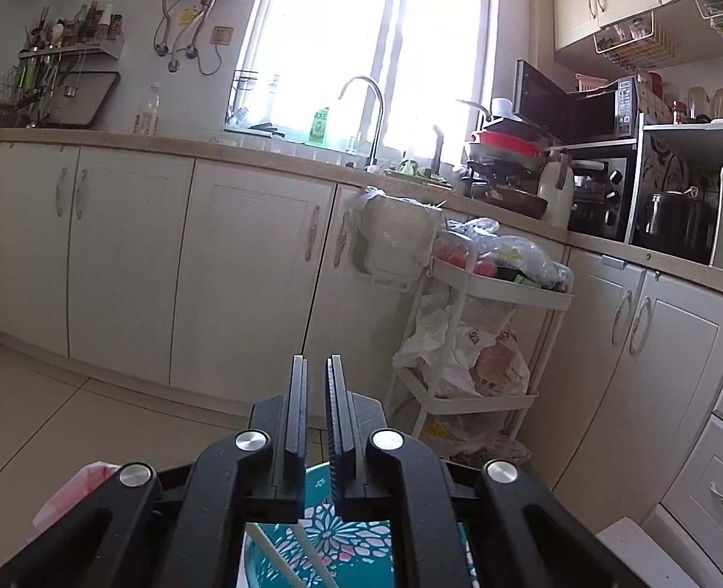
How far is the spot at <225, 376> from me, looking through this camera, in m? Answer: 1.042 m
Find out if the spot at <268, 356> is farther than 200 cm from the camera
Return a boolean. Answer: false
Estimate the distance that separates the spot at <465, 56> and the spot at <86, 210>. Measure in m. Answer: 1.729 m
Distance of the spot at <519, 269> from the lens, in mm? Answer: 809 mm
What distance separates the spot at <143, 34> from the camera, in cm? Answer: 113.4 cm
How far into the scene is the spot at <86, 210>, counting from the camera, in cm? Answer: 84.9 cm
